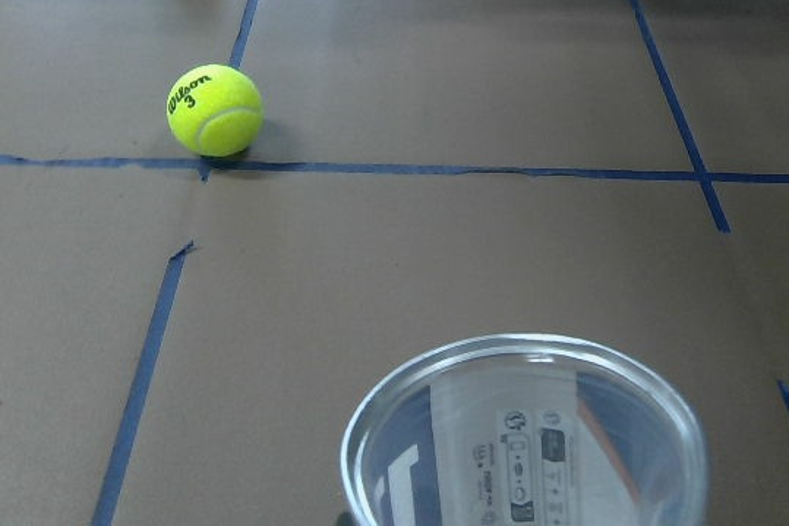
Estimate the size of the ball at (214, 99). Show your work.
True size ≈ 6.7 cm
Opposite edges: (214, 65), (214, 156)
Size in pixels = 156 − 65 = 91 px
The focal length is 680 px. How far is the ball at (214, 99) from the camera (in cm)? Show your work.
Distance = focal length × true size / size in pixels = 680 × 6.7 / 91 = 50.1 cm
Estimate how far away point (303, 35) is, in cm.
64.8
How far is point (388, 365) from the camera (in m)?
0.42
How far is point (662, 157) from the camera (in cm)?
57.5
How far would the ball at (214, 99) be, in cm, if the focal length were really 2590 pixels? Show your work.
Distance = focal length × true size / size in pixels = 2590 × 6.7 / 91 = 190.7 cm
